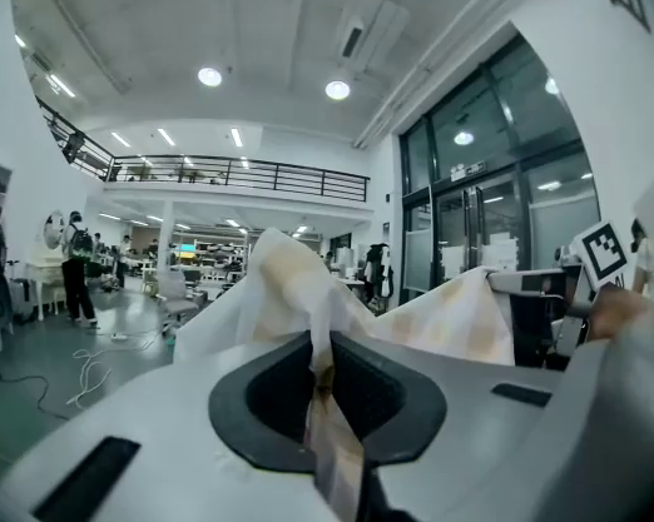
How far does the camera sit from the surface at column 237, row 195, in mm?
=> 4074 mm
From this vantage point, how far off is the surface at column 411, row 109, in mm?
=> 3190 mm
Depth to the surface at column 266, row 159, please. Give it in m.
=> 4.480 m
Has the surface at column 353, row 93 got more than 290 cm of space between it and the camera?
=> Yes
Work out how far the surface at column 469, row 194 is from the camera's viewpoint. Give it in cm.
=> 252.2 cm
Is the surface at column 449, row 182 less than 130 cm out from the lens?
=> No
